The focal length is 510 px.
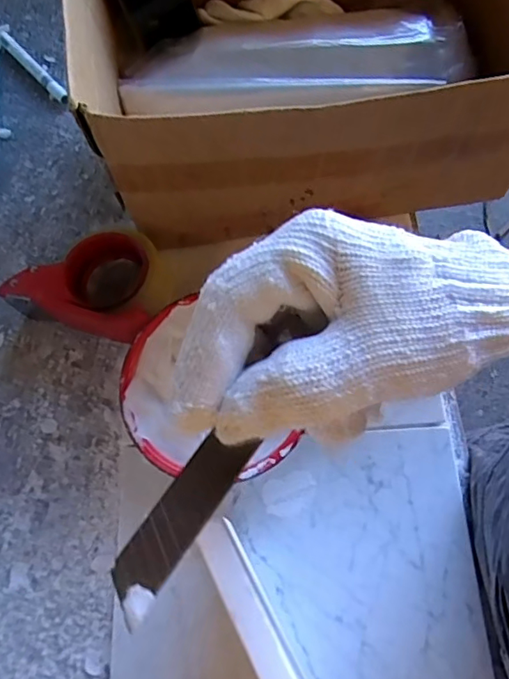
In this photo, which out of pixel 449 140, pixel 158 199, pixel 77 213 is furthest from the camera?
pixel 77 213

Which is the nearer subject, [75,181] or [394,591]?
[394,591]

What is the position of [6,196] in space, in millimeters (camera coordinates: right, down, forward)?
(-284, -167, 599)

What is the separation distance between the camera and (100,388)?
0.524m

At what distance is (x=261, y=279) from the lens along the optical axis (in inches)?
6.72

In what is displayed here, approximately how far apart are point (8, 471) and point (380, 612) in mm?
352

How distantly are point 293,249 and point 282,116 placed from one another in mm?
231

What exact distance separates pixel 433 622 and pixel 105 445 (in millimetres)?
325

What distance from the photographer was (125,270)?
545mm

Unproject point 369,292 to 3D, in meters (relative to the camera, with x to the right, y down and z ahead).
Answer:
(0.038, -0.016, 0.166)

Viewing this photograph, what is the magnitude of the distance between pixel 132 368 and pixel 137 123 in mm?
210

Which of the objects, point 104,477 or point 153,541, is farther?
point 104,477

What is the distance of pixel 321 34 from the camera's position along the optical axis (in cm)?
51.2

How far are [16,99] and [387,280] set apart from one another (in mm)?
655

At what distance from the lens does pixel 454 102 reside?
366 millimetres

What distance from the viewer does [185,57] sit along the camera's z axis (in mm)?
530

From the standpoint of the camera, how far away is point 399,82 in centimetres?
49.9

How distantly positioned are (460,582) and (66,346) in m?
0.426

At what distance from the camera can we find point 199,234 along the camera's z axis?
53.2 centimetres

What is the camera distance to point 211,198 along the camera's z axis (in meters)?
0.461

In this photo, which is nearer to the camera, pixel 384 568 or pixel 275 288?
pixel 275 288

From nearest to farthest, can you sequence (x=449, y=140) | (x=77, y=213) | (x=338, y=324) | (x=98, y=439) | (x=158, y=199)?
(x=338, y=324) < (x=449, y=140) < (x=158, y=199) < (x=98, y=439) < (x=77, y=213)

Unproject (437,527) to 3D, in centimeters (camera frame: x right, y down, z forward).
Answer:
(16.2, 16.3, 45.8)
